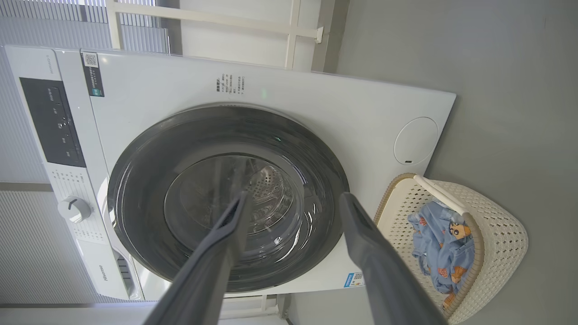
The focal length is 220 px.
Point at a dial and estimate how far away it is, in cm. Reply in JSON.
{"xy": [72, 209], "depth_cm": 41.9}
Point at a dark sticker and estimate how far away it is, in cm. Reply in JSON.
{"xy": [92, 74], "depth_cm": 34.0}
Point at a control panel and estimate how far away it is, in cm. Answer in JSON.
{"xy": [52, 122], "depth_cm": 36.9}
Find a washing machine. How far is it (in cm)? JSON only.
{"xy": [316, 104], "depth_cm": 40.9}
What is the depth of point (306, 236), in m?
0.51
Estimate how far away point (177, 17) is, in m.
0.96
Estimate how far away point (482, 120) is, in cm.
41.9
